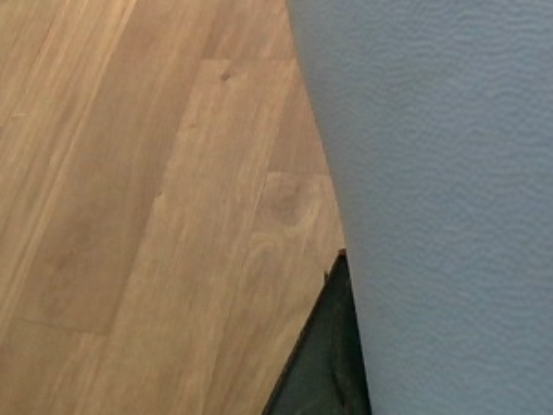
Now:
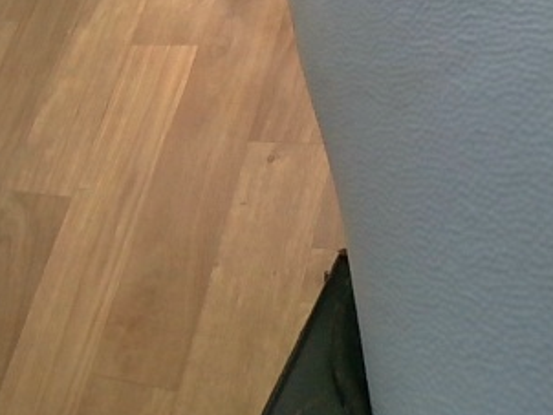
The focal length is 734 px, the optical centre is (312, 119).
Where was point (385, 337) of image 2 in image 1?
on the gripper
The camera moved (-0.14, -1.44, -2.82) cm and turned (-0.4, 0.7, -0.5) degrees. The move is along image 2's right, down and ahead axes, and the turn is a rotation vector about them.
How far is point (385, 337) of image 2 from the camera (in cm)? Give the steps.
Same point in image 1: it moves with the camera, so can't triangulate
Depth ≈ 7.1 cm
